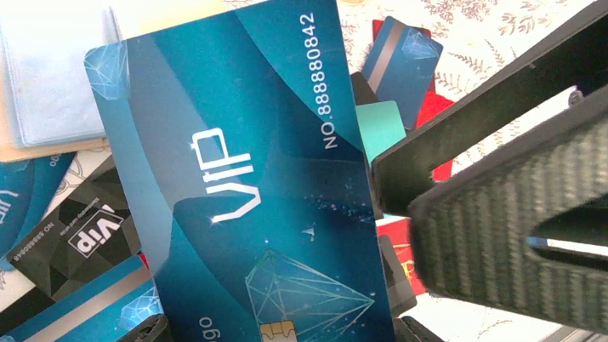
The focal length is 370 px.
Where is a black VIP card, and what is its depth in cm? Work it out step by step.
Pixel: (82, 240)
Edge pixels: (57, 206), (114, 265)
Span in the image = √((114 − 57)² + (265 − 206)²) = 82 px
Physical span ≈ 4.9 cm
Distance from the camera = focal length × physical span / span in the image = 370 × 4.9 / 82 = 22.1 cm
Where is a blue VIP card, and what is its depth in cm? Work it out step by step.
Pixel: (223, 89)
Edge pixels: (134, 218), (365, 176)
Span in the image = √((365 − 134)² + (218 − 176)²) = 235 px
Physical span ≈ 5.3 cm
Distance from the camera = focal length × physical span / span in the image = 370 × 5.3 / 235 = 8.3 cm
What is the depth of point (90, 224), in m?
0.218
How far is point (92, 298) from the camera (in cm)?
20.8
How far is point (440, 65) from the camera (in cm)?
30.2
